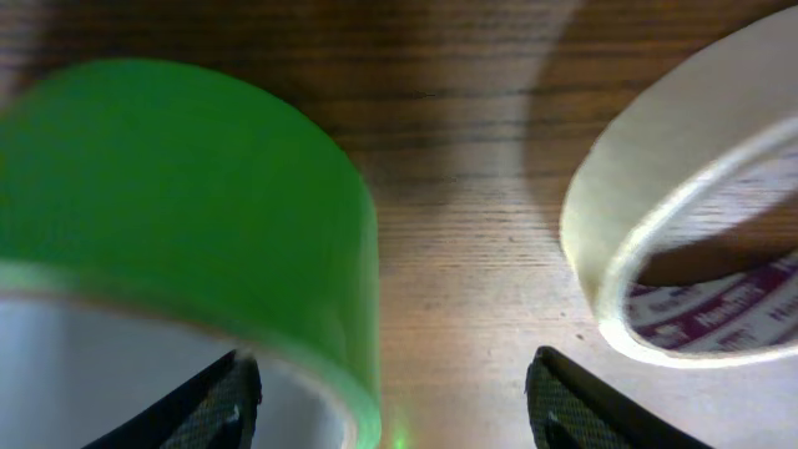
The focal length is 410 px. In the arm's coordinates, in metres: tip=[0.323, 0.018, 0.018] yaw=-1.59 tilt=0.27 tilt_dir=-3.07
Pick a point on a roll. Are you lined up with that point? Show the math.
Roll: pixel (707, 129)
Going straight down, the gripper lands at: (394, 266)
Offset right in the picture ~ 0.055 m
Offset up in the picture ~ 0.054 m
Picture right, in the arm's axes = (cos(yaw), sin(yaw)) = (cos(-1.59), sin(-1.59)) = (-0.019, -1.000)
Picture up, in the arm's axes = (-sin(yaw), cos(yaw)) = (1.000, -0.019)
Move = offset right * picture right + offset up * picture up = 0.055 * (-0.019, -1.000) + 0.054 * (1.000, -0.019) = (0.053, -0.056) m
Goal = tip + move = (0.323, 0.018) + (0.053, -0.056) = (0.376, -0.038) m
Length of the move = sqrt(0.053**2 + (-0.056)**2) = 0.077 m
Lined up (within 0.02 m)? 0.077 >= 0.02, so no
